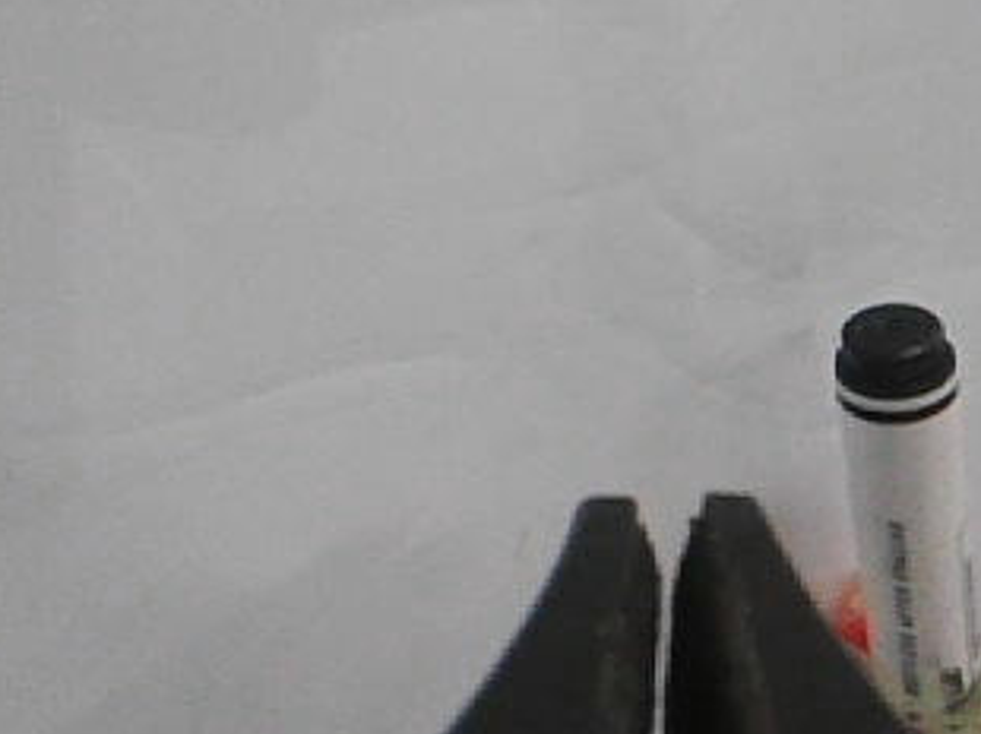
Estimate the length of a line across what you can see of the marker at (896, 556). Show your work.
Real size: about 1.5 cm
Edges: (858, 560), (968, 551)
Size in pixels = sqrt((968 - 858)^2 + (560 - 551)^2) = 110 px
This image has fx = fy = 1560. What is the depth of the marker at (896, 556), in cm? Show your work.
Distance from the camera = focal length * real size / size in pixels = 1560 * 1.5 / 110 = 21.3 cm
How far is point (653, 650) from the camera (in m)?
0.09
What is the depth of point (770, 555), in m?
0.10
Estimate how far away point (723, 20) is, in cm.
19.5
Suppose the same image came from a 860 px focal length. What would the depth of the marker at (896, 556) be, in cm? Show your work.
Distance from the camera = focal length * real size / size in pixels = 860 * 1.5 / 110 = 11.7 cm
